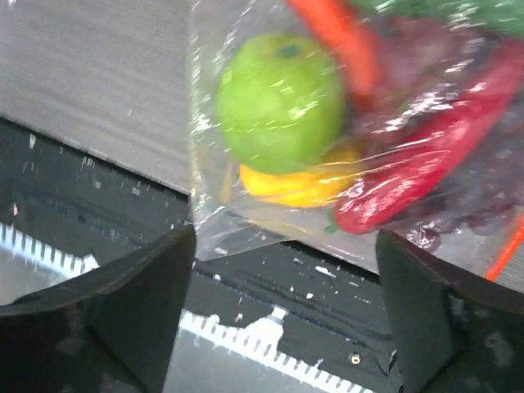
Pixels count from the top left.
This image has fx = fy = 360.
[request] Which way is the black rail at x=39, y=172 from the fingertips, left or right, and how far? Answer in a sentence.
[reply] Compared with the fingertips, the black rail at x=39, y=172 sits off to the side by 23.0 centimetres to the left.
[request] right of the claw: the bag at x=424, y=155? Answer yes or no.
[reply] yes
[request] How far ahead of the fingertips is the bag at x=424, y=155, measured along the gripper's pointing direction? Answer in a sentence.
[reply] Depth-wise, along the approach, the bag at x=424, y=155 lies in front of the fingers by 7.0 centimetres.
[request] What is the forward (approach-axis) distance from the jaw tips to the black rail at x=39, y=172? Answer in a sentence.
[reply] Along the gripper's pointing direction, the black rail at x=39, y=172 lies ahead of the fingertips by 14.3 centimetres.
